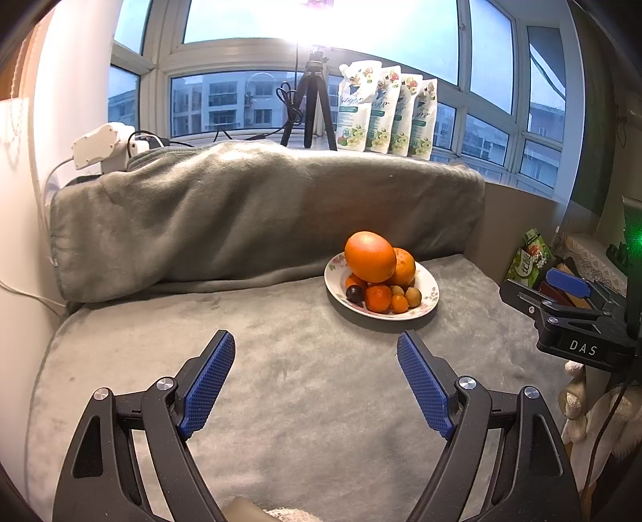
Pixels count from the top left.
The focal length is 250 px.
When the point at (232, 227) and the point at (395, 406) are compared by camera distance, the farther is the point at (232, 227).
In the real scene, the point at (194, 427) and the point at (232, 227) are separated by 30.0 cm, point to point.
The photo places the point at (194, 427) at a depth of 6.6 cm.
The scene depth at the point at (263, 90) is 85.5 cm.
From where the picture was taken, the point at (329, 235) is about 38.7 cm away.
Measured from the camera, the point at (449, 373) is 8.2 cm away.
